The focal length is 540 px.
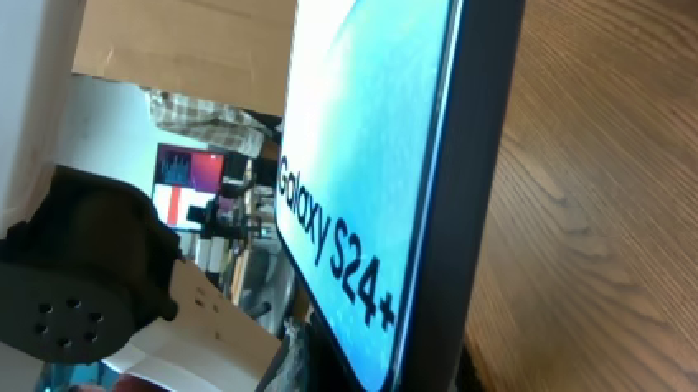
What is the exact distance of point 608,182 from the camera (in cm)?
39.7

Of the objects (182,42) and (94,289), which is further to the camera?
(182,42)

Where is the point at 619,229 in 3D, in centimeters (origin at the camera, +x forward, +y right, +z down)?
(38.1, 19.2, 2.4)

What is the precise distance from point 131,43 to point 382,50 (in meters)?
0.78

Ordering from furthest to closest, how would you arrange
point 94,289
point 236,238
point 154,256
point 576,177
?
point 236,238, point 576,177, point 154,256, point 94,289

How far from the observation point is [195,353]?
0.33m

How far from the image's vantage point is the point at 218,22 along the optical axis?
2.521 feet

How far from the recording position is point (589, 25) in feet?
1.44

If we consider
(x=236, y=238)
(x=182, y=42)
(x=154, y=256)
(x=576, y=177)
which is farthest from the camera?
(x=236, y=238)

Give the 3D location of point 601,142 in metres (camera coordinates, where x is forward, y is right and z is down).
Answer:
(0.409, 0.195, -0.042)

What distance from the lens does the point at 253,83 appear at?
820mm

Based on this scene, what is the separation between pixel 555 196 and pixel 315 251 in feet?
1.31

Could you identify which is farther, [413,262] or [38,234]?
[38,234]

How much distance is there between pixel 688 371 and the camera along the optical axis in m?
0.32

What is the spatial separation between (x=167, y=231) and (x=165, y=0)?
1.707 feet

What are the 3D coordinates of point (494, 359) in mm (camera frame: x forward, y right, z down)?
(509, 135, 152)

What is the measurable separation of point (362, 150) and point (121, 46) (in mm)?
788

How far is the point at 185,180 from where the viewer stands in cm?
283.8

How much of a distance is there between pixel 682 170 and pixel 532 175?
0.522ft

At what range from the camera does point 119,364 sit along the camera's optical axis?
1.029ft

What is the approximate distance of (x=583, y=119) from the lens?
1.416 feet

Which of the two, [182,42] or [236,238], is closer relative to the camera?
[182,42]

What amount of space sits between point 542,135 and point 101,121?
377.3 cm
